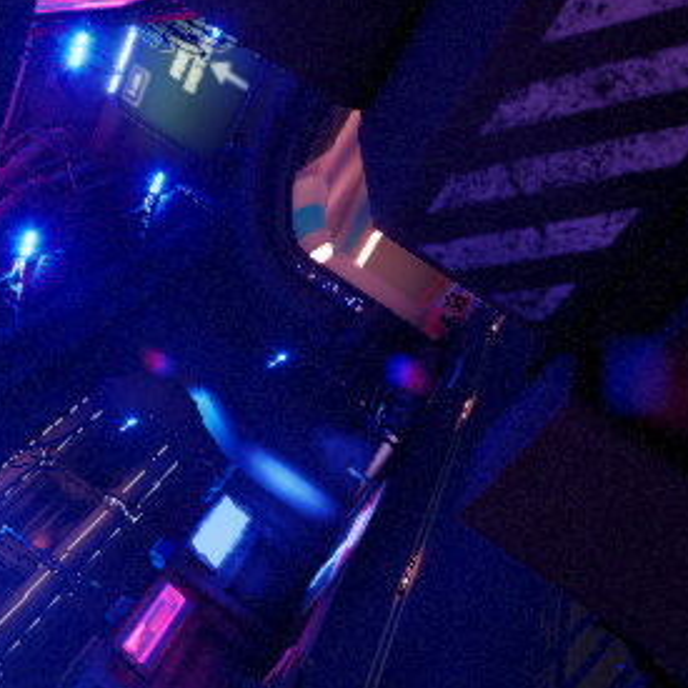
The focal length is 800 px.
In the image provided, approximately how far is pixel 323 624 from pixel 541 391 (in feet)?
66.9

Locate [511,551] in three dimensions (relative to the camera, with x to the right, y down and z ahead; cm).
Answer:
(67, 85, 332)

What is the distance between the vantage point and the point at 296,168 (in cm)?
3927

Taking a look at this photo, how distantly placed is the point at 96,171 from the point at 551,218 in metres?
34.4

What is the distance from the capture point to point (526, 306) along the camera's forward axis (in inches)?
136

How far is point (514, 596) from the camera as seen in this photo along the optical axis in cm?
1094

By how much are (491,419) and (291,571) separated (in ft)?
50.7

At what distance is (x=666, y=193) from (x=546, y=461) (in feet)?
3.58

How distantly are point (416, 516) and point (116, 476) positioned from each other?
22.0m

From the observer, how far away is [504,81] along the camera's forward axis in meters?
3.13

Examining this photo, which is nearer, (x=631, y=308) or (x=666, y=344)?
(x=666, y=344)

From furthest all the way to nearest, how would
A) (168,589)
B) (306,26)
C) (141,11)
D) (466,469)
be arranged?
(168,589) > (466,469) > (141,11) > (306,26)

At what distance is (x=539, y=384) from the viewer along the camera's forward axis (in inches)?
139

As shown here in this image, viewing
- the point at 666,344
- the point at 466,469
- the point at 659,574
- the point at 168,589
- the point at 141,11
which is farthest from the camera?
the point at 168,589

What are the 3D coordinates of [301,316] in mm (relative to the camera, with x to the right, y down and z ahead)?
(-2070, -1210, 36659)

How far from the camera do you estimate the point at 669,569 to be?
3146 mm

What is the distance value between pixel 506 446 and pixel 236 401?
103 ft

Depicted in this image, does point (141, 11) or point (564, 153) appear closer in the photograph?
point (564, 153)

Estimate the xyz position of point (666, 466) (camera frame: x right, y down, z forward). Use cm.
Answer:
(114, 44, 299)

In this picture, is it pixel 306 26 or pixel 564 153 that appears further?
pixel 306 26

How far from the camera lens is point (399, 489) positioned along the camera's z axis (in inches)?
1004

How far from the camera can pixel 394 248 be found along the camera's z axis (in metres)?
77.3

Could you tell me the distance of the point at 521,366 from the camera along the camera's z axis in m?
20.4
